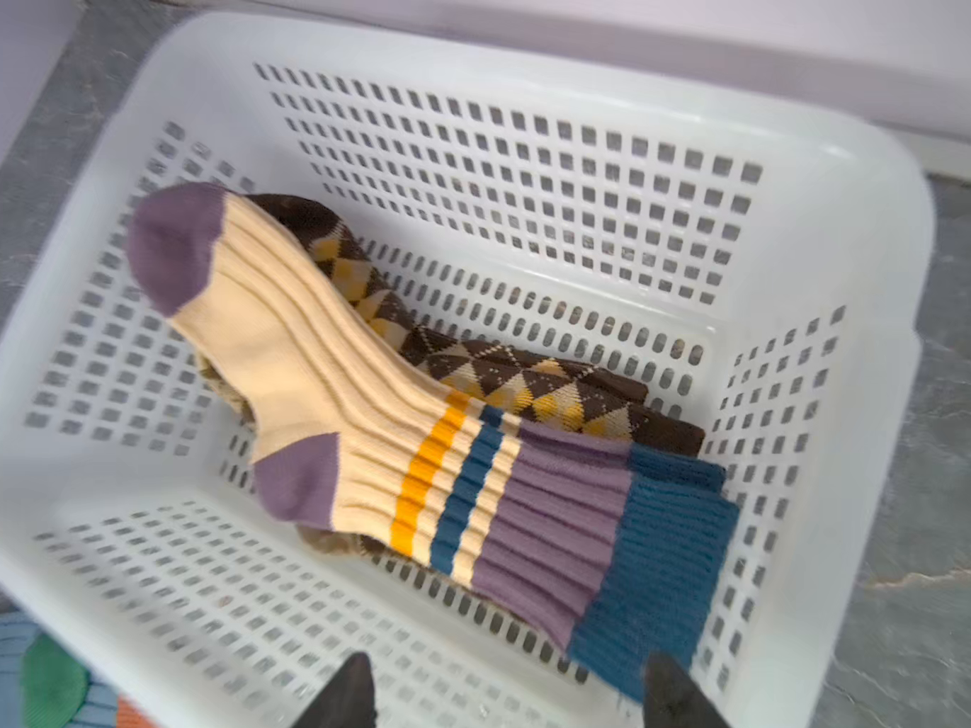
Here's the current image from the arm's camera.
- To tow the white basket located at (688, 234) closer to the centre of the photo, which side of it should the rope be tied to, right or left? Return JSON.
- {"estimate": "left"}
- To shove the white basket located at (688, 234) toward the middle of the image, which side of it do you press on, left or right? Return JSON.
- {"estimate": "right"}
